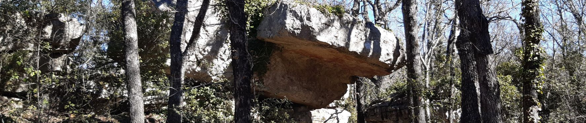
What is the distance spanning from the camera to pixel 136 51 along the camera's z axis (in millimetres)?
9320

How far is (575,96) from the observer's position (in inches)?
539

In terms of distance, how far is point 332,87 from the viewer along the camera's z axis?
42.5ft

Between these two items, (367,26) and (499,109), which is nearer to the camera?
(499,109)

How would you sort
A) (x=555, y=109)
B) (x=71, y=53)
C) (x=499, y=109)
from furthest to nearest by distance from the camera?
(x=555, y=109) → (x=71, y=53) → (x=499, y=109)

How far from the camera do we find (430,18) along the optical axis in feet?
51.3

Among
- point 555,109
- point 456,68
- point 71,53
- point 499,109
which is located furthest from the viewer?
point 555,109

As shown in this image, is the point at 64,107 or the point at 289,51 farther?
the point at 289,51

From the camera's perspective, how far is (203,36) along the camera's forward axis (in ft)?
35.7

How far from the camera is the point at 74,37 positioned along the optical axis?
979 cm

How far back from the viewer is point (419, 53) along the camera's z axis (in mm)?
10926

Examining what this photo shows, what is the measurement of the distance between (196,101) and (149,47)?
85.8 inches

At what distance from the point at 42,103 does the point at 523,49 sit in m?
9.98

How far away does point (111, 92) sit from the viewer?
1053 centimetres

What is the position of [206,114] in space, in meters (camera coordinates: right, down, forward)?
(-2.08, 1.27, 9.63)

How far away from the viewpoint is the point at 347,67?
459 inches

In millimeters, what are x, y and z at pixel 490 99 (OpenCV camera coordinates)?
(3957, 769, 7966)

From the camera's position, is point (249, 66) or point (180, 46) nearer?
point (249, 66)

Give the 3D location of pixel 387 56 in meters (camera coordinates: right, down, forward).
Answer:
(2.45, -0.14, 10.35)

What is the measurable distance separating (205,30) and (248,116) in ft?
13.4

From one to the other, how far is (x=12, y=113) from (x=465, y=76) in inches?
369

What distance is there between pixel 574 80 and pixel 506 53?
519 cm

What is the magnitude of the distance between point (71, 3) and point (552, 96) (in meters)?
15.3
